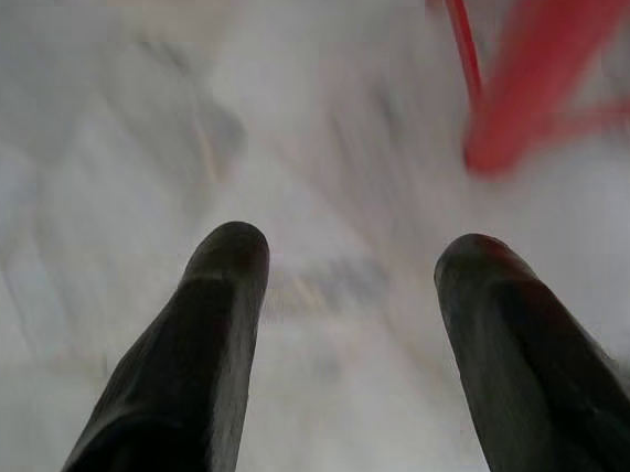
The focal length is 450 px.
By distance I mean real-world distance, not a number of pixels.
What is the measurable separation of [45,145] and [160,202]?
0.291 m

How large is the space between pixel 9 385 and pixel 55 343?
0.134 metres

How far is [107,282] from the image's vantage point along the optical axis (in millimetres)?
805

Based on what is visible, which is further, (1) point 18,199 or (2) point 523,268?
(1) point 18,199

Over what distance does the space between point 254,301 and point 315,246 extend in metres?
0.587

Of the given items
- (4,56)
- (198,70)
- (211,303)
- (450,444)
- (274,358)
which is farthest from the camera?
(4,56)

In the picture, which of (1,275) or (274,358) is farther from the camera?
(1,275)

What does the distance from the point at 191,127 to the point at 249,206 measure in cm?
20.1

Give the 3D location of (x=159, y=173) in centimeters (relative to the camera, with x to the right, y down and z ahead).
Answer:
(-28.0, -11.2, 80.1)

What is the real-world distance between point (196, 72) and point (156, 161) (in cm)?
18.0

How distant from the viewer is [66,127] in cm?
86.3

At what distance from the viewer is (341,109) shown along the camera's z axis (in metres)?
0.717

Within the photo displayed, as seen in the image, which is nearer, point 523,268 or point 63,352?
point 523,268

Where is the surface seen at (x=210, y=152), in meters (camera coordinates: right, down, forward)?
(-0.182, -0.145, 0.775)

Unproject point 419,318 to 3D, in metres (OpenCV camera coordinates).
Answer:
(0.149, 0.117, 0.630)

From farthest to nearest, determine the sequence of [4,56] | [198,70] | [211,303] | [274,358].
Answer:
[4,56], [198,70], [274,358], [211,303]

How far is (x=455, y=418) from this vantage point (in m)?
0.604

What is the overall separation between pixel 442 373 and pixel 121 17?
0.863 metres

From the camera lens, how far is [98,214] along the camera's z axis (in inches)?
32.56

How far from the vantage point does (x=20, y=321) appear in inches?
33.51

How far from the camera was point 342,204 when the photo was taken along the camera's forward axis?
67.6cm

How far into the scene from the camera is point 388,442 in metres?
0.623

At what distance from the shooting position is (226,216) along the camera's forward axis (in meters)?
0.735
